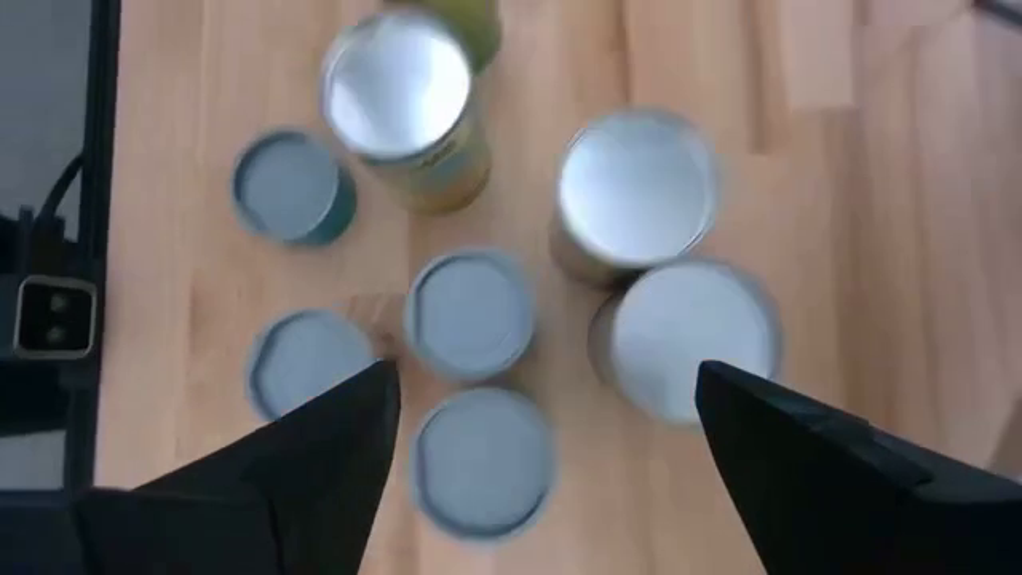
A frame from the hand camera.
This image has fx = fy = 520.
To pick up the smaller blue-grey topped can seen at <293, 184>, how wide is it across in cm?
6.9
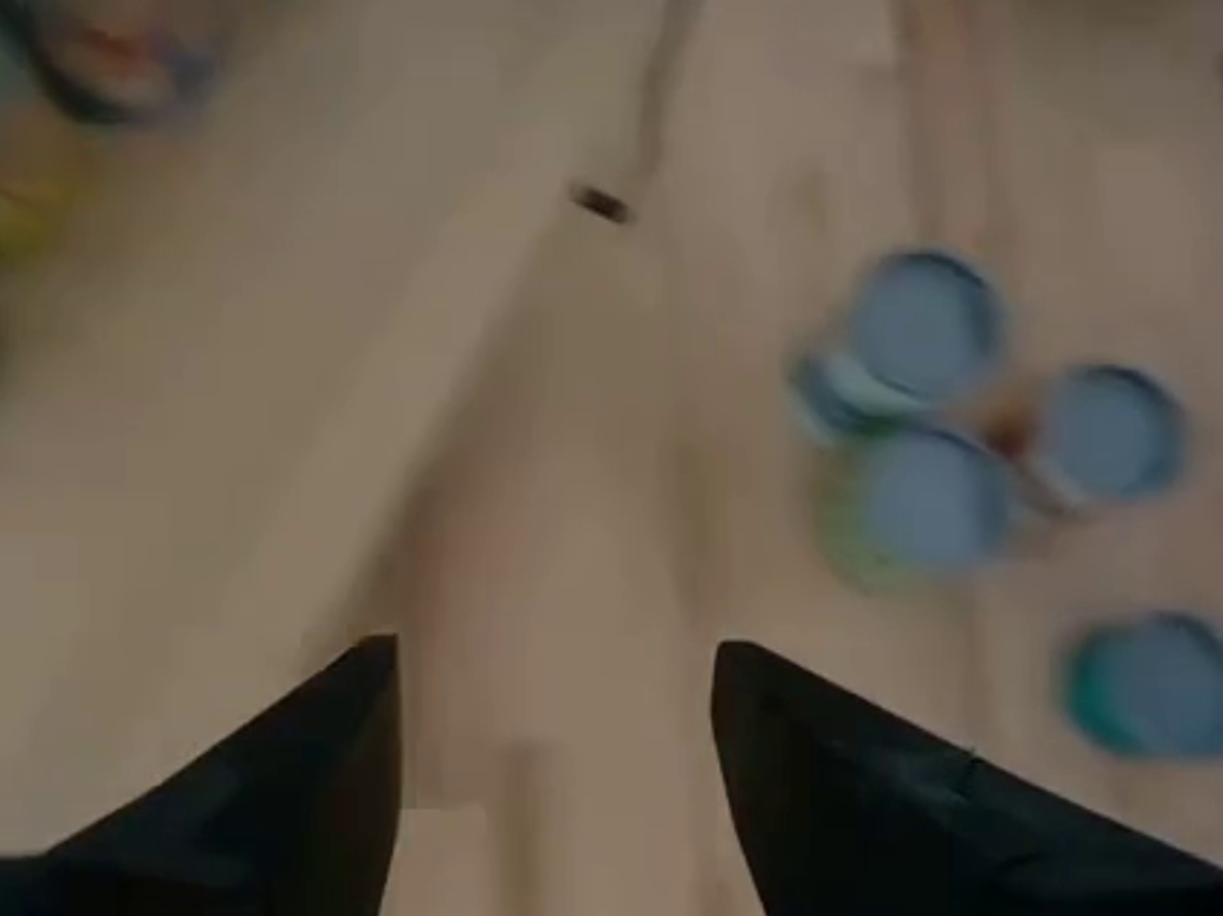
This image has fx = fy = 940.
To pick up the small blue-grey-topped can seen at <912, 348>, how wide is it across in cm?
5.9
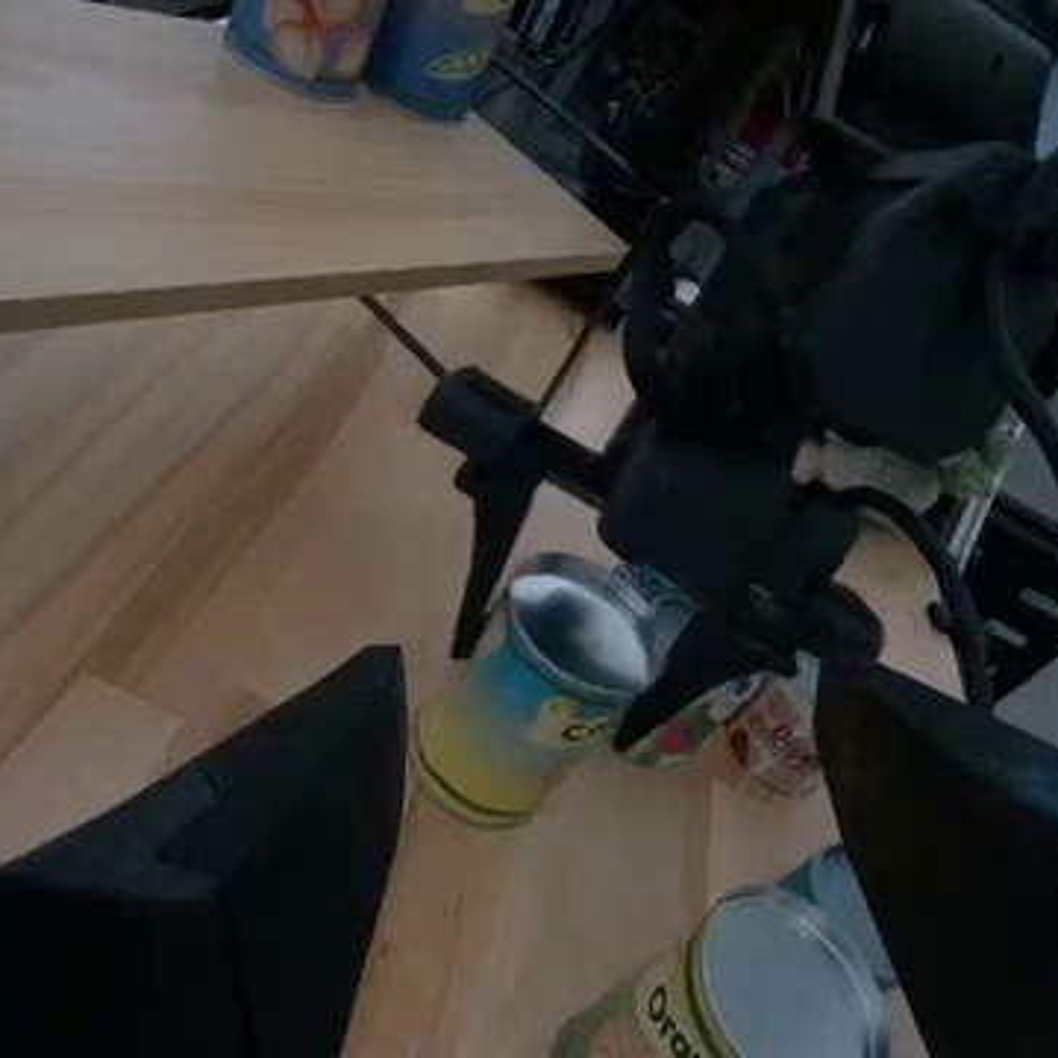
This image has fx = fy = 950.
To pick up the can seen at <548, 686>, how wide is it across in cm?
5.9
